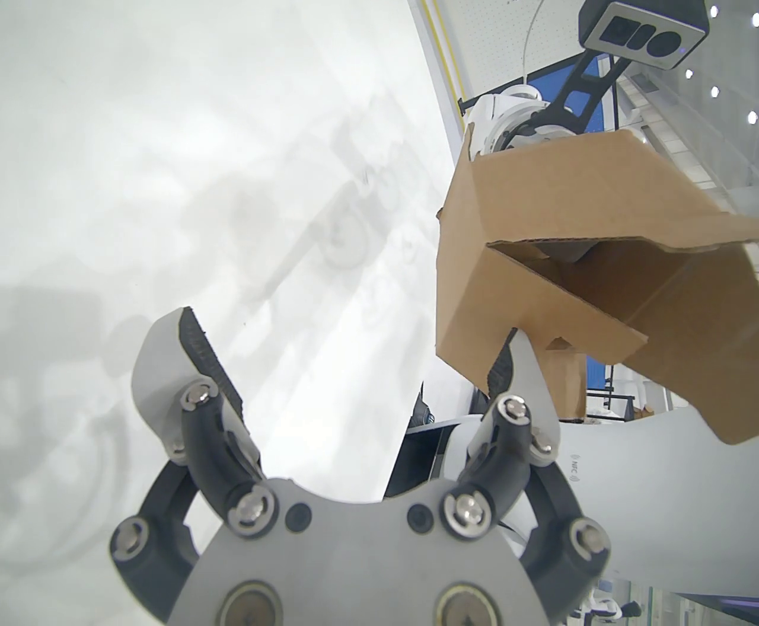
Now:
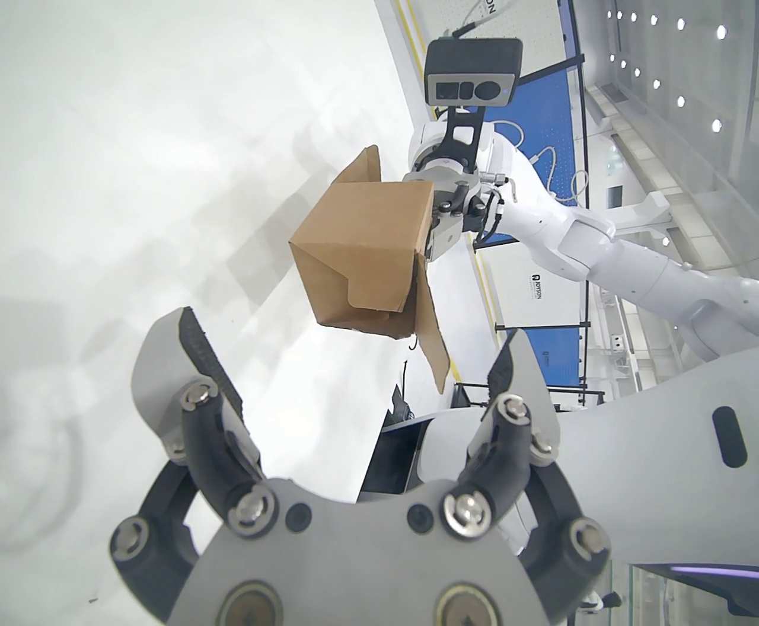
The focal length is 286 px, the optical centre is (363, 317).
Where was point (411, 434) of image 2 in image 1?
[431, 438]
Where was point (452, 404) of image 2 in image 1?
[470, 409]
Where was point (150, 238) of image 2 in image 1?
[170, 236]
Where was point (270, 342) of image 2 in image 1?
[294, 347]
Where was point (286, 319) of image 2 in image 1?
[311, 321]
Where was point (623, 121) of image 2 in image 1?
[654, 112]
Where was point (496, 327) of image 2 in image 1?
hidden
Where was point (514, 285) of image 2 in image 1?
hidden
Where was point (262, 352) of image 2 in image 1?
[287, 357]
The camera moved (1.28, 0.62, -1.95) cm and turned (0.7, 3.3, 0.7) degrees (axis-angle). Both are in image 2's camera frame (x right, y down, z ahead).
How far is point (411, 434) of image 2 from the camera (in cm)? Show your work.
Same point in image 1: (431, 438)
Lens distortion: small
With the camera's turn undone = (431, 438) rotated by (-0.7, -3.3, -0.7) degrees = (416, 440)
Shift in y = 440 - 434 = 6 px, too small to triangulate
Depth by eye ≈ 77.5 cm
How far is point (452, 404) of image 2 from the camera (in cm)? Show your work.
Same point in image 1: (470, 409)
Lens distortion: small
With the camera's turn undone = (470, 409) rotated by (-0.7, -3.3, -0.7) degrees = (453, 410)
Shift in y = 410 - 404 = 6 px, too small to triangulate
Depth by eye ≈ 242.8 cm
